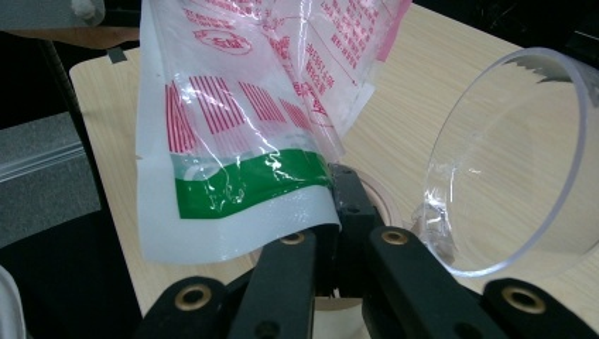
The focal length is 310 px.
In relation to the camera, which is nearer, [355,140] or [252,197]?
[252,197]

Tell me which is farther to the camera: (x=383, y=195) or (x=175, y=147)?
(x=383, y=195)

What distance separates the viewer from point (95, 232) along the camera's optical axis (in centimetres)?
36.5

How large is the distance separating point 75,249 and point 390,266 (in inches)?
15.77

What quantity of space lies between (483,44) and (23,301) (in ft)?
2.212

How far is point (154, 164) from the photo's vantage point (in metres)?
0.080

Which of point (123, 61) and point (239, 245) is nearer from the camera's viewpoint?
point (239, 245)

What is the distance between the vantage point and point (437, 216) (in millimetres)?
138

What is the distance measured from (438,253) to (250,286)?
0.323 ft

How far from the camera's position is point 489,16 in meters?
1.588

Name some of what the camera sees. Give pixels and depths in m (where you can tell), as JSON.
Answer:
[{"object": "bag", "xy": [240, 141], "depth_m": 0.085}, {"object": "clear container", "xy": [509, 163]}, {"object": "table", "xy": [396, 106], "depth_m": 0.370}]

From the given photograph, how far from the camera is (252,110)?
8.9cm

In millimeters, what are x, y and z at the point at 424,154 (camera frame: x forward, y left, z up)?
(315, -129, 15)

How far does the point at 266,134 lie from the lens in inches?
3.42

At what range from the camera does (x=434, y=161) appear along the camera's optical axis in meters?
0.144

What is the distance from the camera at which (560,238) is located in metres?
0.075

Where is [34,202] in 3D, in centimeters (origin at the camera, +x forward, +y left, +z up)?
(103.6, 89.9, -11.4)
